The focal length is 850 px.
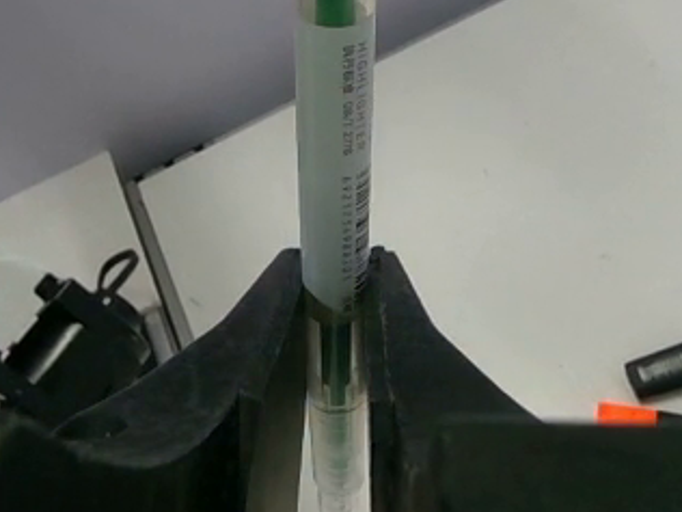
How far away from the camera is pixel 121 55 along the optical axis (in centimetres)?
69.8

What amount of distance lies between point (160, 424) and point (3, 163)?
0.707 m

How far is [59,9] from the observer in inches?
25.62

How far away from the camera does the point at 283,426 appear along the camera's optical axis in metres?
0.110

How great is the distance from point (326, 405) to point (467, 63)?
0.611m

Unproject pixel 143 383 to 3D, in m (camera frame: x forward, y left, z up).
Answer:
(0.090, 0.020, -0.013)

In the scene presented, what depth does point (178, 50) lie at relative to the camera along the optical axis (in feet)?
2.348

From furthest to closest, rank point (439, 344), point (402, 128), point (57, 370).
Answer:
point (402, 128), point (57, 370), point (439, 344)

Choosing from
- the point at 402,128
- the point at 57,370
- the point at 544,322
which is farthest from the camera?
the point at 402,128

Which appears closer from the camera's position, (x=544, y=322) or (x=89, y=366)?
(x=89, y=366)

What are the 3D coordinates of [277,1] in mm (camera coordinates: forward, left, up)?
(722, 56, 222)

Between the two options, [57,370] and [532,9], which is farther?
[532,9]

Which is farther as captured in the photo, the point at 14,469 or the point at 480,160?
the point at 480,160

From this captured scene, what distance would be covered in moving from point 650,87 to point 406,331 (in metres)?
0.601

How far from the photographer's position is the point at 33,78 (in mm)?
681

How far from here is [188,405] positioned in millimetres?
83

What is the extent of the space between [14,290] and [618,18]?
52.6 centimetres

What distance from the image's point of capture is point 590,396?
506 millimetres

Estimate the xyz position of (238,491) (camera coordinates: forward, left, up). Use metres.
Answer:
(0.077, 0.009, -0.020)

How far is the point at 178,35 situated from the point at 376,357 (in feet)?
2.150

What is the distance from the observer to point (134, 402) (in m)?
0.083

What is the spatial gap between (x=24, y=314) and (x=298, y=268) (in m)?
0.356

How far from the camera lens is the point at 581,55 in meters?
0.682
